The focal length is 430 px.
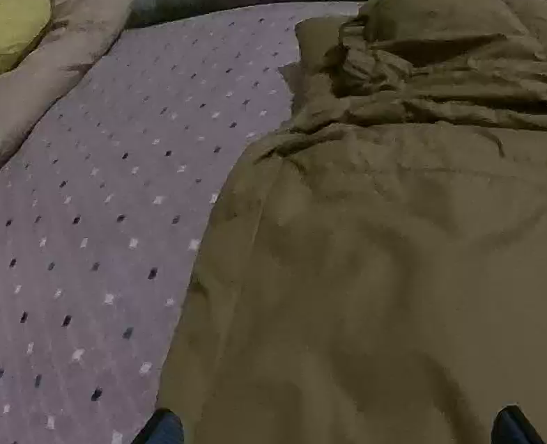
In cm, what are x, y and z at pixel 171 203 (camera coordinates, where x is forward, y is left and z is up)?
(35.5, 8.5, 1.7)

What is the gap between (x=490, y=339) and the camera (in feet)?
0.51

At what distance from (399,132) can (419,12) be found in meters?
0.17

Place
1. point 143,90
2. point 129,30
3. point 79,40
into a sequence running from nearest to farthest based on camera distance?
point 143,90, point 79,40, point 129,30

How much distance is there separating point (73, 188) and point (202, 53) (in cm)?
33.7

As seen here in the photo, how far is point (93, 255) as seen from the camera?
0.33m

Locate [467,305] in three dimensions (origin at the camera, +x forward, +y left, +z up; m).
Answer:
(0.167, -0.082, -0.034)

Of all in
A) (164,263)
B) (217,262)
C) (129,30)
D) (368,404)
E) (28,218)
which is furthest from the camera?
(129,30)

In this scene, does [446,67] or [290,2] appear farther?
[290,2]

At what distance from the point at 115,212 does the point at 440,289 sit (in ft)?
0.94

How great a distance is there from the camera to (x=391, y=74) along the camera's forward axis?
34.5cm

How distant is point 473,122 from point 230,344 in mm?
243

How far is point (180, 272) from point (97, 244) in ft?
0.30

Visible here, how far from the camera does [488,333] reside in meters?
0.16

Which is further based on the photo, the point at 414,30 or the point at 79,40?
the point at 79,40

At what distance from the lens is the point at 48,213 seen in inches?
15.41

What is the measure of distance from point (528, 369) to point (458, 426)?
40 millimetres

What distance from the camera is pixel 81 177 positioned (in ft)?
1.40

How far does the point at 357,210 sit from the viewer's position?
222 mm

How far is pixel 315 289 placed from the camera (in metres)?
0.20

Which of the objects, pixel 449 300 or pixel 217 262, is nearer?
pixel 449 300

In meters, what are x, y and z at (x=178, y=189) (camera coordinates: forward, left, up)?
(0.367, 0.082, 0.029)

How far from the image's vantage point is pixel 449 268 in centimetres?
18.2
